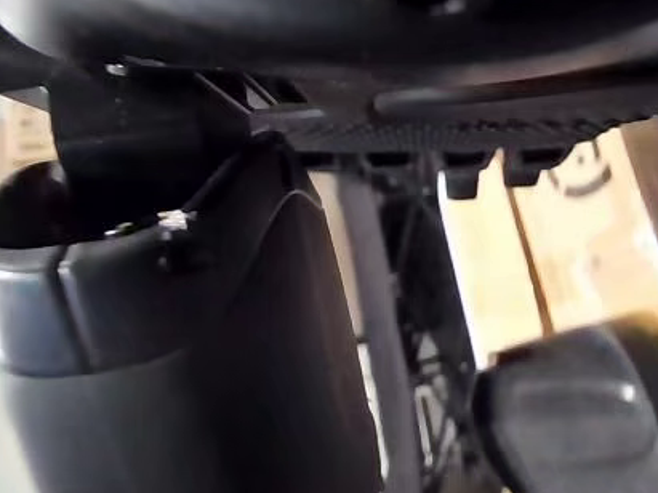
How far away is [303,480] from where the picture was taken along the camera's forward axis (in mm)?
69

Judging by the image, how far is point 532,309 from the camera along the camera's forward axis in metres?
0.387

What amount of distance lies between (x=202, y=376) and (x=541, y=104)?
0.194ft

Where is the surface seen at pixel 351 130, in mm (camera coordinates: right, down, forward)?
(4, -20, 84)

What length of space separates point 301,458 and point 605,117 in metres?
0.070

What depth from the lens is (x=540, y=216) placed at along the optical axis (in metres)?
0.368

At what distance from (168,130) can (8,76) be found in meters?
0.027

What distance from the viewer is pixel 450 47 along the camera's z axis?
54mm

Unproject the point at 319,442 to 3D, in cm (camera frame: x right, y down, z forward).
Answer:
(-0.1, 2.8, 7.1)

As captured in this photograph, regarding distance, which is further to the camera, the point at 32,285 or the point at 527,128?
the point at 527,128

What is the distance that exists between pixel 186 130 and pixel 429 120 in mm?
37

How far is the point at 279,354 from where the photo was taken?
0.064 metres

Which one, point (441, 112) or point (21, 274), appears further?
point (441, 112)

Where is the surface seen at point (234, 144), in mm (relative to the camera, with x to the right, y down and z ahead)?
(-13, -14, 70)

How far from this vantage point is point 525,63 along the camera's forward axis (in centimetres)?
5.6

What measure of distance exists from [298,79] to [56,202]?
0.036 meters

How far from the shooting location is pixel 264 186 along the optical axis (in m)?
0.067

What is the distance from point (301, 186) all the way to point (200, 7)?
3.1 cm

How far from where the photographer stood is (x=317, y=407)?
0.071 meters

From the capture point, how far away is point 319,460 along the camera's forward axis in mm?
72
